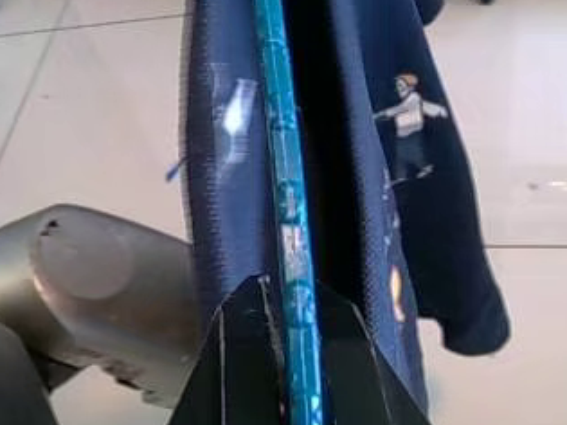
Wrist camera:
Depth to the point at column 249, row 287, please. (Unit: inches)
3.6 in.
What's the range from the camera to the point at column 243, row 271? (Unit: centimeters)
11.3 cm.
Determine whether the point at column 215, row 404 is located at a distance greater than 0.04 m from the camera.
Yes.
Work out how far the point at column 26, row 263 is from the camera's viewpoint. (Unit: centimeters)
34.6 cm.
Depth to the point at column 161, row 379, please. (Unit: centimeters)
40.0 cm.
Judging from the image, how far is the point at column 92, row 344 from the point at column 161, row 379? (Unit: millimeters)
57 mm.
